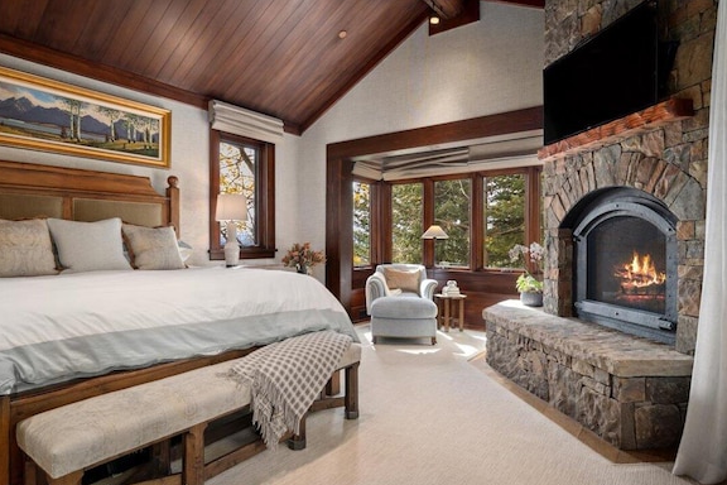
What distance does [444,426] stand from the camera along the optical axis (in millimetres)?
2750

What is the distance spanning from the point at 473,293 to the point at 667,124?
383cm

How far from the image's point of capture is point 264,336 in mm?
2840

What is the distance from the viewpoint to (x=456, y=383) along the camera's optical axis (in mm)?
3585

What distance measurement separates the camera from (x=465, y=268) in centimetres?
651

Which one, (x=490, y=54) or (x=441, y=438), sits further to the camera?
(x=490, y=54)

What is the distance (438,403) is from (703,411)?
1.50 meters

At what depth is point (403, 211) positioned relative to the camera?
7120 millimetres

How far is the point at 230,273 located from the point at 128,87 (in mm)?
2470

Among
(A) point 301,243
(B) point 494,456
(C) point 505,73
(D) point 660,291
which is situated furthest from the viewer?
(A) point 301,243

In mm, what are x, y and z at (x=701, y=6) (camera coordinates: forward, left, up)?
(2519, -1843, 1285)

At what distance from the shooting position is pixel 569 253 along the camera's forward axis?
3.67 m

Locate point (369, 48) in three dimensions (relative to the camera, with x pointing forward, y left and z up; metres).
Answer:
(5.35, -0.07, 2.28)

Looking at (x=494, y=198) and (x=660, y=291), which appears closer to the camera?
(x=660, y=291)

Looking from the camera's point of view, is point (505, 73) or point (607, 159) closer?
point (607, 159)

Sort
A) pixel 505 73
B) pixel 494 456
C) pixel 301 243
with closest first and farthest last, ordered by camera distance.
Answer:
pixel 494 456 → pixel 505 73 → pixel 301 243

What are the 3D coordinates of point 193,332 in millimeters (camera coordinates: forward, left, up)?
(2474, 937, -499)

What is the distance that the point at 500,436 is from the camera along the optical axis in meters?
2.61

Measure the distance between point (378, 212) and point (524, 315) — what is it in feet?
12.5

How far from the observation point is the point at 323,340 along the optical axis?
8.94 ft

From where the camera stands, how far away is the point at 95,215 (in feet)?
12.8

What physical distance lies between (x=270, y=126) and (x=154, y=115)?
57.4 inches

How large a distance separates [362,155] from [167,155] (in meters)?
2.24
